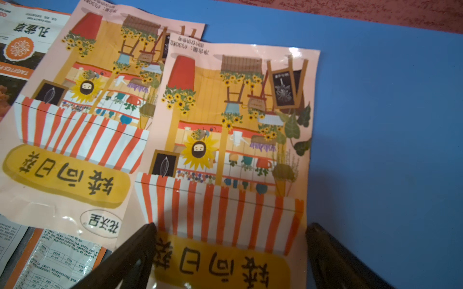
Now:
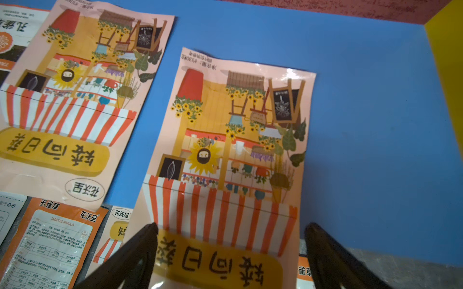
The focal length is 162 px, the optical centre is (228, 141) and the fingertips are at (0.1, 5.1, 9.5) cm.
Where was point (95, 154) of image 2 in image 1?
[114, 182]
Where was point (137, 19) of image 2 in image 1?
[163, 26]
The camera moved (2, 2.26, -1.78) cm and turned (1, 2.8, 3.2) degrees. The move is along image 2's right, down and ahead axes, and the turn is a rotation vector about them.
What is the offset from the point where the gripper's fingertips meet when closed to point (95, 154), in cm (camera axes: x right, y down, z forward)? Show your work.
Match in image 1: (114, 182)
Lens distortion: small
Without the rotation = (114, 182) rotated by (-1, -2.8, -3.2) degrees = (104, 193)
Disparity in y = 193 - 154 = 39 px
Pixels from centre = 193 - 141 = 52 px
Depth = (focal length * move down - pixels from centre * move ahead) / disparity = (162 * 2.26 - 52 * (-1.78)) / 39 = (366.12 - (-92.56)) / 39 = 458.68 / 39 = 11.8 cm
Right of the camera = (x - centre x) * depth / focal length = (95 - 228) * 11.8 / 162 = -9.7 cm
Down from the camera = (y - centre y) * depth / focal length = (154 - 141) * 11.8 / 162 = 0.9 cm
From the fingertips = (right, down, depth) - fingertips = (-9.7, 0.9, 11.8) - (0.1, 5.1, 9.5) = (-9.8, -4.2, 2.3) cm
Between the fingers? no
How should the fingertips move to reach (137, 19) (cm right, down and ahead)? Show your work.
Match in image 1: (163, 26)
Lens distortion: small, but non-square pixels can throw off triangulation
Depth by eye ~ 16.0 cm
Right of the camera ~ -9.0 cm
Down from the camera ~ -11.2 cm
From the fingertips = (right, down, depth) - fingertips = (-9.0, -11.2, 16.0) - (0.1, 5.1, 9.5) = (-9.1, -16.3, 6.5) cm
Between the fingers? no
